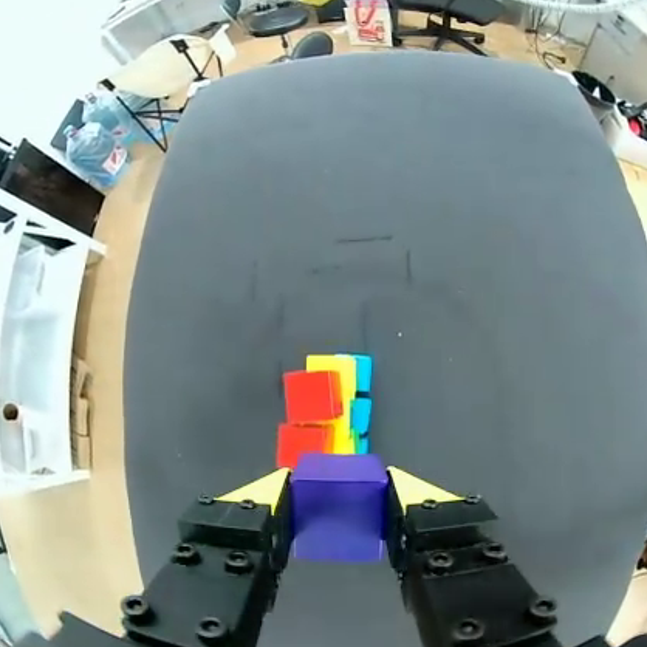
Camera-relative depth: does the square-edged red cube located at <313, 400> move closer or farther to get to the purple cube located at <338, 489>?
=> closer
From this view, does the square-edged red cube located at <313, 400> appear wider than 2 inches? Reply YES or NO.
=> NO
